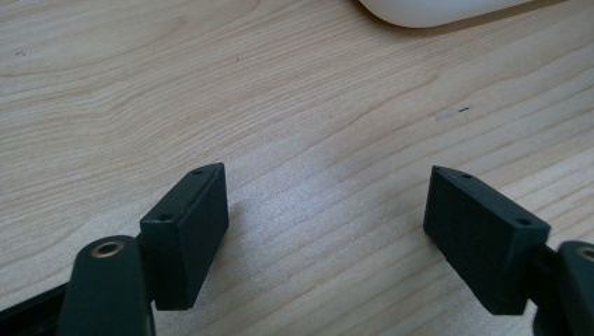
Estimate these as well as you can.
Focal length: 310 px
closer to camera (the point at (x=32, y=165) vs the point at (x=16, y=289))	The point at (x=16, y=289).
which nearer the point at (x=352, y=150) vs the point at (x=180, y=206)	The point at (x=180, y=206).
the point at (x=544, y=181) camera range	114 mm.
range the point at (x=16, y=289) to the point at (x=544, y=181)	186 mm.
camera proximity the point at (x=493, y=63) vs the point at (x=315, y=259)	The point at (x=315, y=259).
